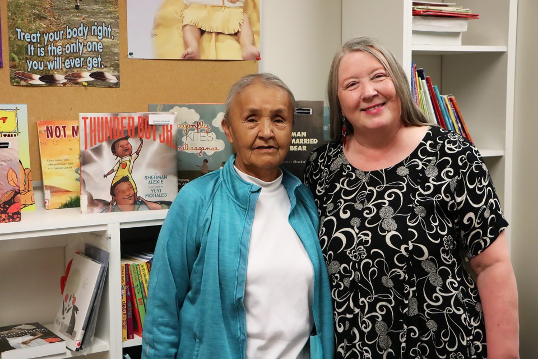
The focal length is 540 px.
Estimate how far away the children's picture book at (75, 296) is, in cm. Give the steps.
Edges: (93, 260), (67, 348)
True span ≈ 28.6 cm
Apparent span = √((93 − 67)² + (348 − 260)²) = 92 px
Depth = focal length × true span ÷ apparent span = 540 × 28.6 ÷ 92 = 167.9 cm
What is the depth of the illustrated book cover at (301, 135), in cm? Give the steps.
Edges: (318, 100), (301, 180)
True span ≈ 29.3 cm
Apparent span = √((318 − 301)² + (180 − 100)²) = 82 px
Depth = focal length × true span ÷ apparent span = 540 × 29.3 ÷ 82 = 193.0 cm
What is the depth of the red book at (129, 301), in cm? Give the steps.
Edges: (129, 264), (131, 339)
True span ≈ 24.0 cm
Apparent span = √((131 − 129)² + (339 − 264)²) = 75 px
Depth = focal length × true span ÷ apparent span = 540 × 24.0 ÷ 75 = 172.8 cm
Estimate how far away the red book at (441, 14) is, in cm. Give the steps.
Edges: (412, 12), (479, 16)
True span ≈ 24.5 cm
Apparent span = √((479 − 412)² + (16 − 12)²) = 67 px
Depth = focal length × true span ÷ apparent span = 540 × 24.5 ÷ 67 = 197.5 cm
